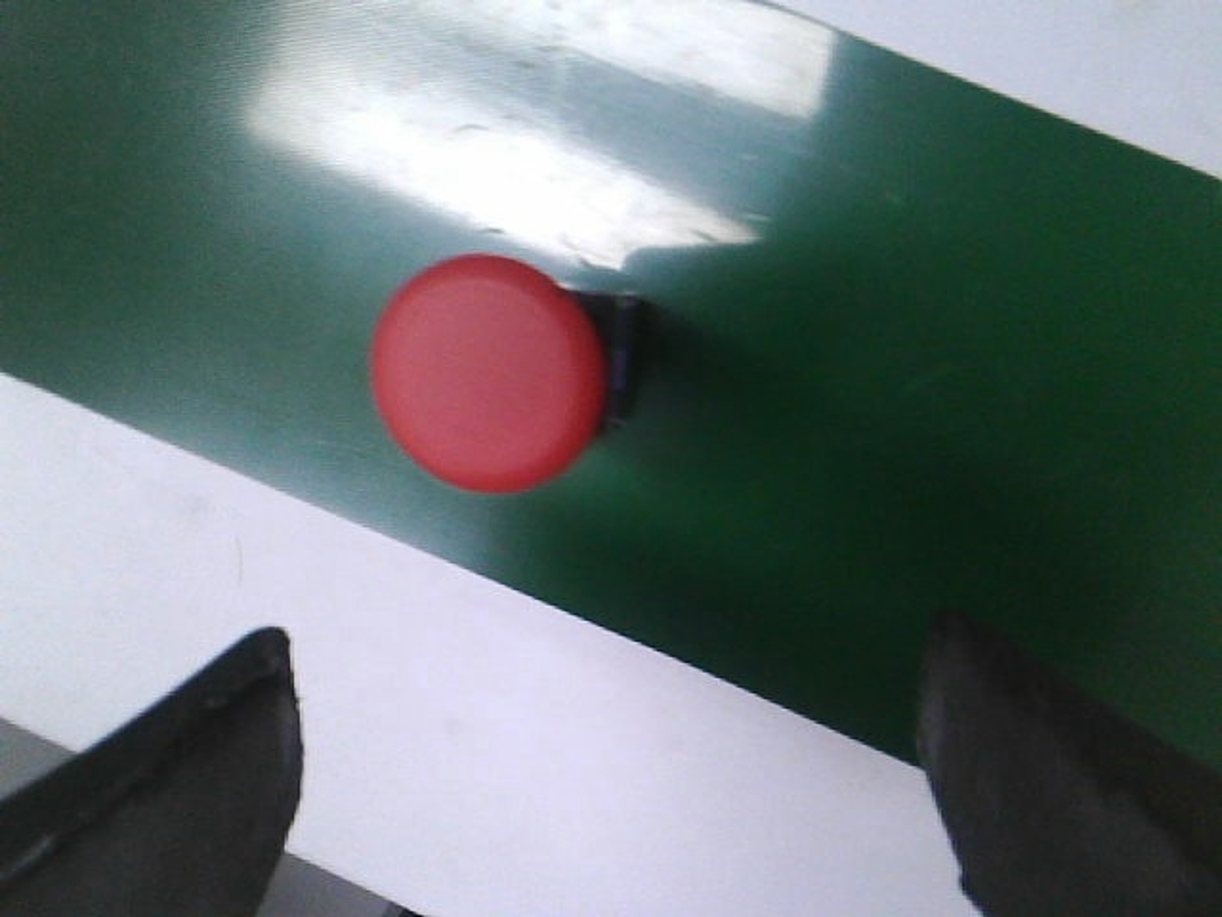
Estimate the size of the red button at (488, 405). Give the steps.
Physical size ~ 3.2 cm
Opposite edges: (488, 256), (488, 491)
Size in pixels = 491 - 256 = 235 px
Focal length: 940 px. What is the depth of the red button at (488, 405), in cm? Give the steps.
Depth = focal length * physical size / size in pixels = 940 * 3.2 / 235 = 12.8 cm
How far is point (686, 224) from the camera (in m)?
0.215
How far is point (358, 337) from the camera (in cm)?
22.7
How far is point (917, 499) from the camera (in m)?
0.219
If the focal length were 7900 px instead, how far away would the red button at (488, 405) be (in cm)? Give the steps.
Depth = focal length * physical size / size in pixels = 7900 * 3.2 / 235 = 107.6 cm
